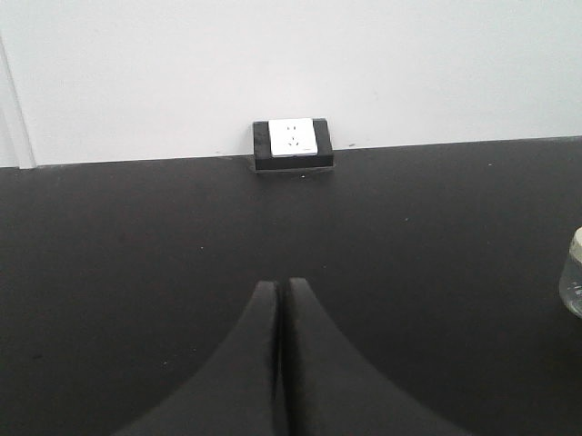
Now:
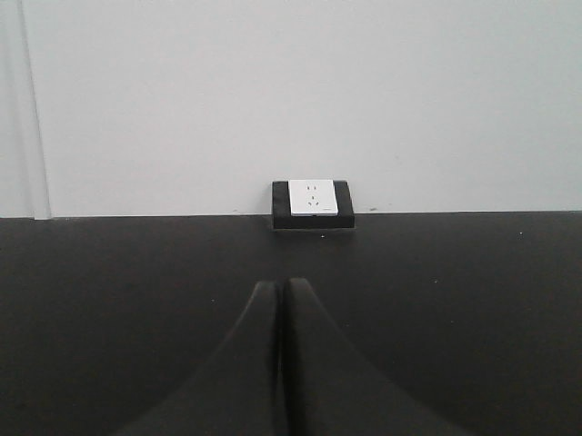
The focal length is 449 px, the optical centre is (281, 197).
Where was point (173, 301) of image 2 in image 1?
[164, 250]
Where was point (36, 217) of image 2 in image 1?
[21, 166]
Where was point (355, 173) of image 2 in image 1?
[333, 111]
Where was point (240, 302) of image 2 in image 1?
[227, 249]
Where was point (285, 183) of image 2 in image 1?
[266, 123]
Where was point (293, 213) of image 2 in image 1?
[274, 154]
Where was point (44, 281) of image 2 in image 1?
[39, 235]
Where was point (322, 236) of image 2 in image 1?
[302, 177]
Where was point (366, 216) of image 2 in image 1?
[344, 152]
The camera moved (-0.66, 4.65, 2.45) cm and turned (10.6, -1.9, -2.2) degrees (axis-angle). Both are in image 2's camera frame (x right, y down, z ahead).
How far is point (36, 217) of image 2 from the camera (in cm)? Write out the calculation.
In image 1: (21, 166)
Lens distortion: small
Corrected for the turn = (21, 166) rotated by (-10.6, 1.9, 2.2) degrees = (40, 240)
Parallax in y = 240 - 217 = 23 px
Pixels from centre = 240 - 197 = 43 px
Depth = (focal length * move down - pixels from centre * move ahead) / parallax = (449 * 4.65 - 43 * 2.45) / 23 = (2087.85 - 105.35) / 23 = 1982.5 / 23 = 86.2 cm
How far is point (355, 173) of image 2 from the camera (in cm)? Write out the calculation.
In image 1: (333, 111)
Lens distortion: small
Corrected for the turn = (333, 111) rotated by (-10.6, 1.9, 2.2) degrees = (349, 197)
Parallax in y = 197 - 173 = 24 px
Pixels from centre = 197 - 197 = 0 px
Depth = (focal length * move down - pixels from centre * move ahead) / parallax = (449 * 4.65 - 0 * 2.45) / 24 = (2087.85 - 0) / 24 = 2087.85 / 24 = 87.0 cm
